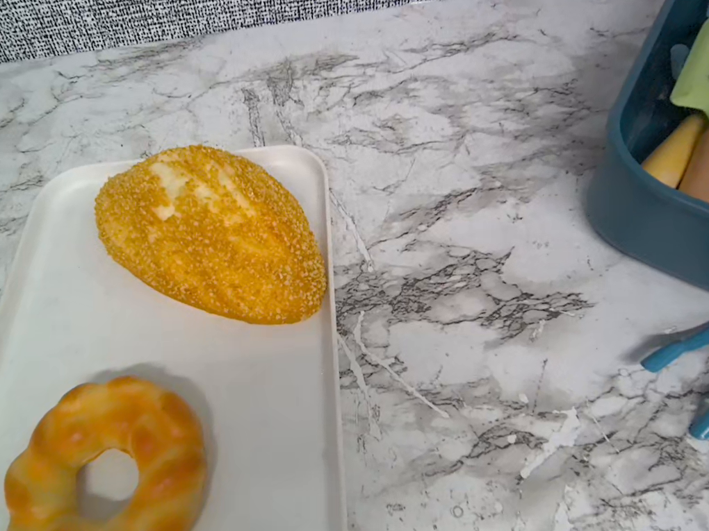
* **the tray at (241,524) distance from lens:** 226 mm.
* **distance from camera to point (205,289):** 263 mm.
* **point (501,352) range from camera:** 278 mm.
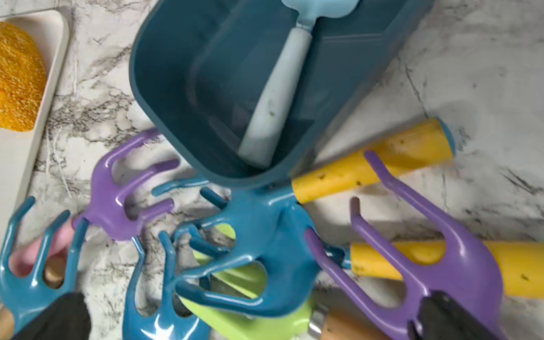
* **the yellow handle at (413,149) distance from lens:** 216 mm.
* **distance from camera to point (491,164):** 222 mm.
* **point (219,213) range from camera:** 275 mm.
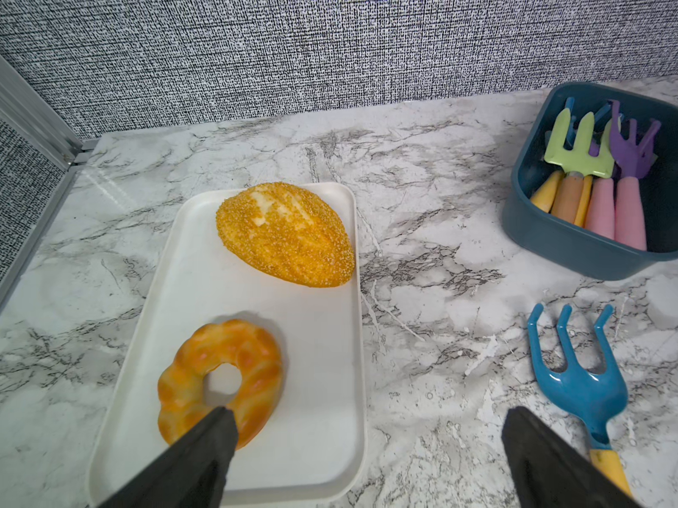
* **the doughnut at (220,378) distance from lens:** 264 mm.
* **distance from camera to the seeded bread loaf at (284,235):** 277 mm.
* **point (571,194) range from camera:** 269 mm.
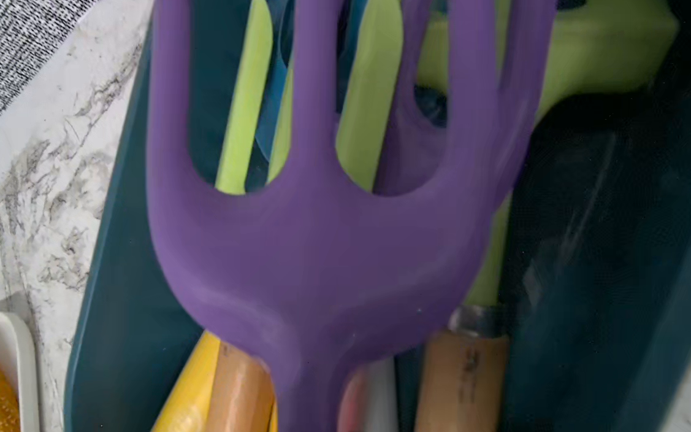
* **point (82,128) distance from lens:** 289 mm.
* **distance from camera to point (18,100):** 343 mm.
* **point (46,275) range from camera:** 293 mm.
